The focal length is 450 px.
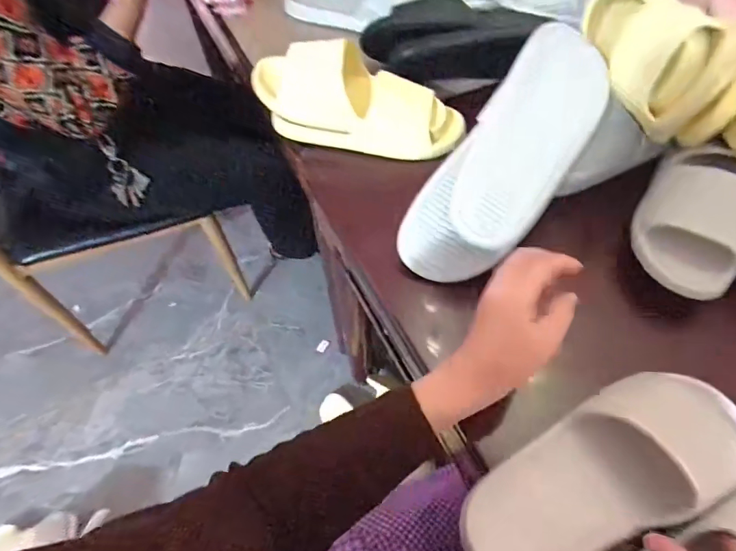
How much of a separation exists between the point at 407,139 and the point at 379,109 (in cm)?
5.0

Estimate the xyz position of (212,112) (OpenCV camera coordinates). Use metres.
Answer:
(-0.400, -0.427, 1.222)

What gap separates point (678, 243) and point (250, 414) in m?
1.10

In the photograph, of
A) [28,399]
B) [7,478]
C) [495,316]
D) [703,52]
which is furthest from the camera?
[28,399]

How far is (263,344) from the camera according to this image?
4.220 feet

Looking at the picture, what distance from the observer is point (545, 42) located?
0.46 m

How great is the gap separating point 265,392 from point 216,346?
19.4 centimetres

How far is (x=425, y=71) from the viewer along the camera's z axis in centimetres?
65.5

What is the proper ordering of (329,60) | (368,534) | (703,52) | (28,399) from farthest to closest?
(28,399) > (329,60) > (368,534) > (703,52)

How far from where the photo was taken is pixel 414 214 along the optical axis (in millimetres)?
467

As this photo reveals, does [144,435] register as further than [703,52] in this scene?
Yes

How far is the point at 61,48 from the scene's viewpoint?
712 millimetres

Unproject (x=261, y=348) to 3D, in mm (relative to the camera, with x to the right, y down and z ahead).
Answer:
(-289, 204, 1282)

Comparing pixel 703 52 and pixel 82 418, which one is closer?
pixel 703 52

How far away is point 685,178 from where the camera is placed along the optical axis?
43.5cm

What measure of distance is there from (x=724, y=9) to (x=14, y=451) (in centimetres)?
188.1

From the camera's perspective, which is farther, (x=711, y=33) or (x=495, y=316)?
(x=711, y=33)

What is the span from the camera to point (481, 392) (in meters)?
0.32

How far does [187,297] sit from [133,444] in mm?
417

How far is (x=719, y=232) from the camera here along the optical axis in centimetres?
41.9

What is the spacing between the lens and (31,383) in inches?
54.39

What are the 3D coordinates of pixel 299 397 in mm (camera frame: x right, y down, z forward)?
(-182, 332, 1250)

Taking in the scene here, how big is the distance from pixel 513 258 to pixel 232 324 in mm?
1112
